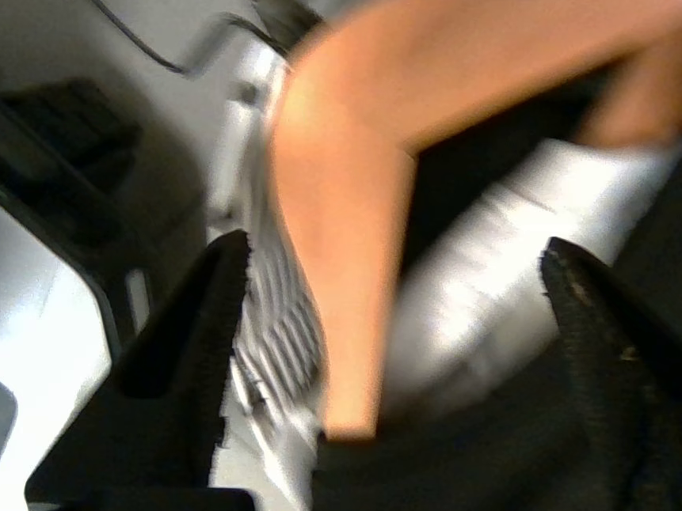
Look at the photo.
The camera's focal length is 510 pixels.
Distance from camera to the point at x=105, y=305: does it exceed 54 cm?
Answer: No.
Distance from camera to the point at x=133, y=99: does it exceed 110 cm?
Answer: No.
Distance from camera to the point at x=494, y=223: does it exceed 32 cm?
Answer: No.
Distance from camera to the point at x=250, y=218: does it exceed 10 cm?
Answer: Yes.
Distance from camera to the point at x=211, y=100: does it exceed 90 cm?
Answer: No.
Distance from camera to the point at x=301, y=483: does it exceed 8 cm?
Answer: Yes.
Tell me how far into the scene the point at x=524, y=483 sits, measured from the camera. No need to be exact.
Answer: Around 16 cm.
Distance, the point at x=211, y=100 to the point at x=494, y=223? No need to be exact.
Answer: Around 37 cm.
